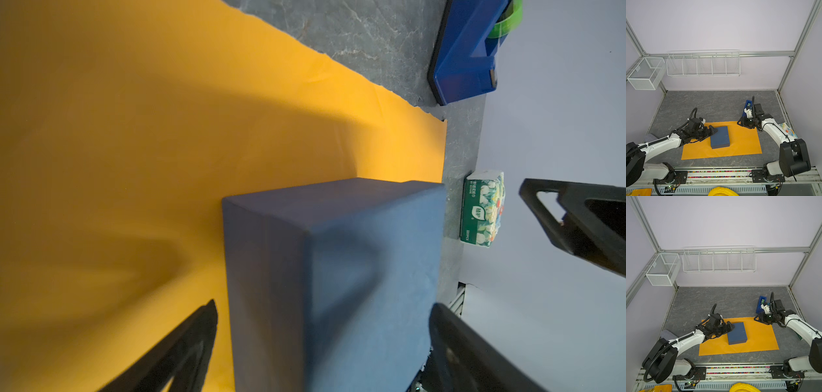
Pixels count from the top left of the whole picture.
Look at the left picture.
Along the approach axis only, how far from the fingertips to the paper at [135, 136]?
3.5cm.

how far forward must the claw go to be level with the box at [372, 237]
1.6cm.

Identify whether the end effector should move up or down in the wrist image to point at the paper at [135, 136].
Up.

